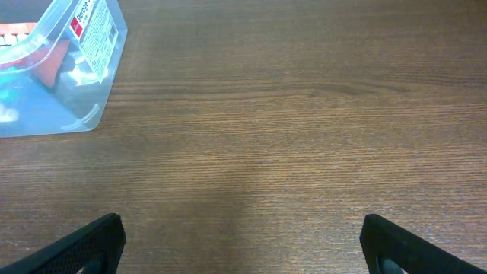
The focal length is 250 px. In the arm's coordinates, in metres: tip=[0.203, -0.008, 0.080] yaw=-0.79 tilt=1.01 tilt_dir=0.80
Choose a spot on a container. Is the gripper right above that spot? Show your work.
Container: pixel (59, 61)
Going straight down, the gripper lands at: (244, 259)
Offset right in the picture ≈ -0.142 m
Offset up in the picture ≈ 0.129 m
Picture right, in the arm's axes = (cos(yaw), sin(yaw)) = (cos(-0.79), sin(-0.79)) = (0.704, -0.710)
Picture up, in the arm's axes = (-sin(yaw), cos(yaw)) = (0.710, 0.704)
Move = offset right * picture right + offset up * picture up = -0.142 * (0.704, -0.710) + 0.129 * (0.710, 0.704) = (-0.008, 0.192) m
Goal = tip + move = (0.203, -0.008) + (-0.008, 0.192) = (0.195, 0.184) m
Distance to move = sqrt((-0.008)^2 + 0.192^2) = 0.192 m
Lined up (within 0.02 m)? 0.192 >= 0.02, so no
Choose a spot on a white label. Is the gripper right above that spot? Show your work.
White label: pixel (99, 38)
Going straight down, the gripper lands at: (244, 259)
Offset right in the picture ≈ -0.141 m
Offset up in the picture ≈ 0.187 m
Picture right, in the arm's axes = (cos(yaw), sin(yaw)) = (cos(-0.79), sin(-0.79)) = (0.704, -0.710)
Picture up, in the arm's axes = (-sin(yaw), cos(yaw)) = (0.710, 0.704)
Move = offset right * picture right + offset up * picture up = -0.141 * (0.704, -0.710) + 0.187 * (0.710, 0.704) = (0.034, 0.232) m
Goal = tip + move = (0.203, -0.008) + (0.034, 0.232) = (0.237, 0.224) m
Distance to move = sqrt(0.034^2 + 0.232^2) = 0.234 m
Lined up (within 0.02 m)? 0.234 >= 0.02, so no
